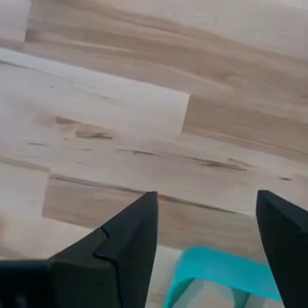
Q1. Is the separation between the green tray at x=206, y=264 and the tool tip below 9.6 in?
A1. yep

